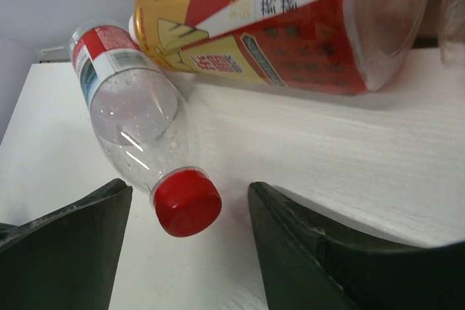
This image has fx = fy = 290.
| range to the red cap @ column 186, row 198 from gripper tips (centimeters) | 3.8 |
